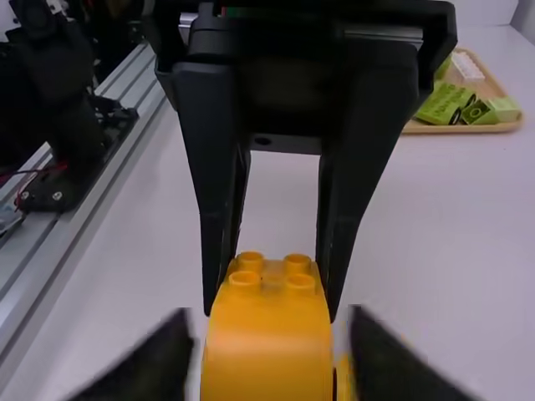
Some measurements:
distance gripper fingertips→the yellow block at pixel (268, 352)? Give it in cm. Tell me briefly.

approx 1.4 cm

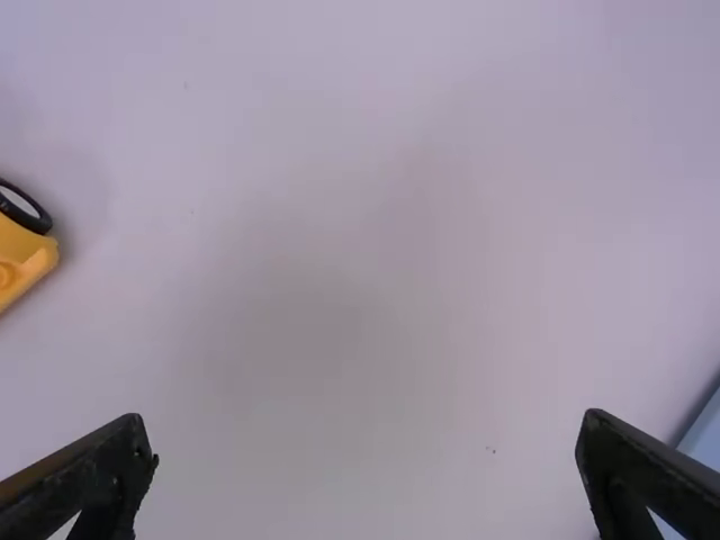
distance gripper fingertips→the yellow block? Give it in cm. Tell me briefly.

approx 13.7 cm

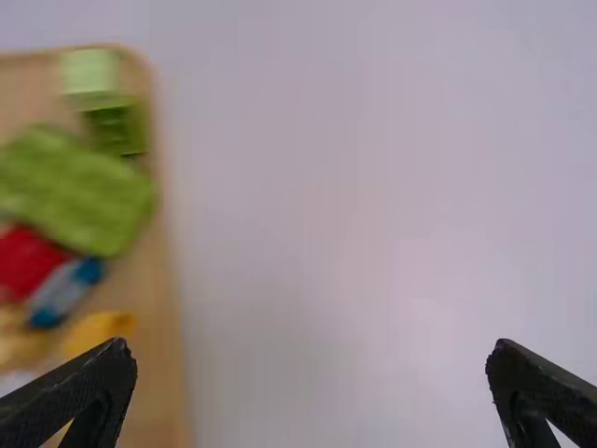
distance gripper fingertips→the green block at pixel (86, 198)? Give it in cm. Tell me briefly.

approx 18.2 cm

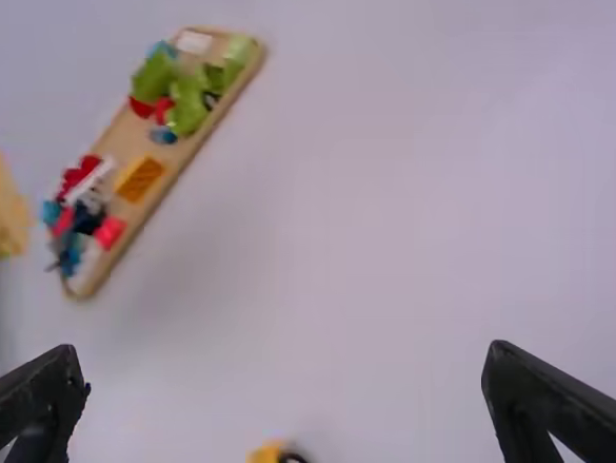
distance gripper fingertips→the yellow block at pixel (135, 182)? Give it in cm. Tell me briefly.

approx 42.9 cm

